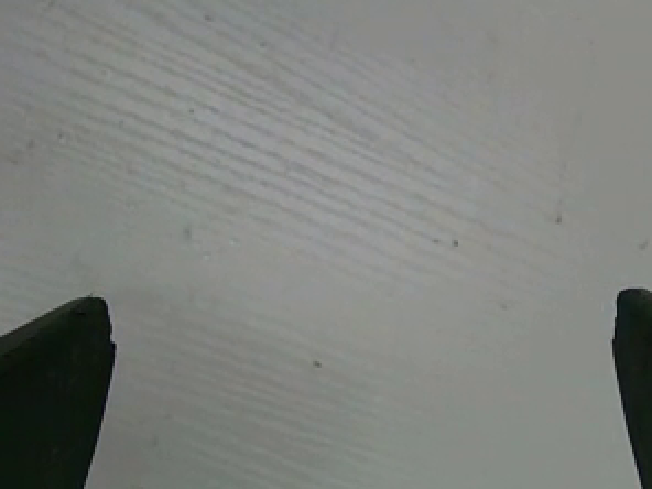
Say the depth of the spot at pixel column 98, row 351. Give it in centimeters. approx. 14.7 centimeters
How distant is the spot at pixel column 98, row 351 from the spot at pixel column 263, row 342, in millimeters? approx. 124 millimeters
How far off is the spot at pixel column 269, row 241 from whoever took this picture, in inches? approx. 10.6 inches
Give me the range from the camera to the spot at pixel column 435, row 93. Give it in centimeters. approx. 28.6 centimeters
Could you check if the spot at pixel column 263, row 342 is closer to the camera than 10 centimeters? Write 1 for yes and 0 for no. 0
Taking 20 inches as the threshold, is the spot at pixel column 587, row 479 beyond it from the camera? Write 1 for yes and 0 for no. 0
